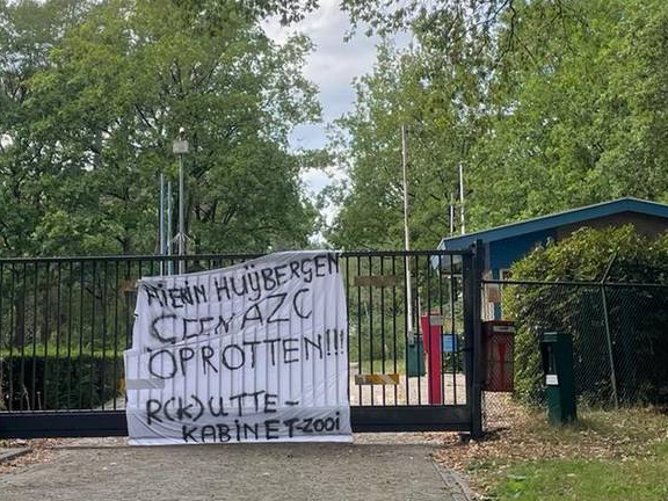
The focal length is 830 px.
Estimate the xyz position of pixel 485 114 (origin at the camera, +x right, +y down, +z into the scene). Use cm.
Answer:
(247, -223, 1354)

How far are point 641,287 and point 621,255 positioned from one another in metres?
0.76

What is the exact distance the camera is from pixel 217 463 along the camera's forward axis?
8.08 meters

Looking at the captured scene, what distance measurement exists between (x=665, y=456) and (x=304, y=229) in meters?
29.6

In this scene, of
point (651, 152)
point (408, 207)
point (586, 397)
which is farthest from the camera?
point (408, 207)

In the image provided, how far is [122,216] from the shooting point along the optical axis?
112ft

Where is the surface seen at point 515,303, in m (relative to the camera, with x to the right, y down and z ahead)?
(2.77, 0.81, 12.66)

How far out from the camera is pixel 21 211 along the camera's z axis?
33276 millimetres

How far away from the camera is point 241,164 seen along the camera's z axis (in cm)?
3366

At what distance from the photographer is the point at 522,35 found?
13.0 metres

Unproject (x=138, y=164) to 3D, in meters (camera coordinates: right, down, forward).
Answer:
(-8.11, -3.58, 34.10)

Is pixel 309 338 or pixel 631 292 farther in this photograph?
pixel 631 292

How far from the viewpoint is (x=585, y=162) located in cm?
3131

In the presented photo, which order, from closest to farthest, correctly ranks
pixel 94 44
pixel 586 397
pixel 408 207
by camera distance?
pixel 586 397 < pixel 94 44 < pixel 408 207

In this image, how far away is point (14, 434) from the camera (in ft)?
29.6

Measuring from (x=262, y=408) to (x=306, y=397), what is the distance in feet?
1.64

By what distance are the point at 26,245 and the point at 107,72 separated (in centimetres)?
775

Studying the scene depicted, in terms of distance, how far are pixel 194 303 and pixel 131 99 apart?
84.5ft

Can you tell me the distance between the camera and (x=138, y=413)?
29.8 feet

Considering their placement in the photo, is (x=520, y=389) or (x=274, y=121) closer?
(x=520, y=389)

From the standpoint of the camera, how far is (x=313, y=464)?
8.05 m

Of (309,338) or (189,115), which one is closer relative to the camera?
(309,338)

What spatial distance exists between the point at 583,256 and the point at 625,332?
1.27 m
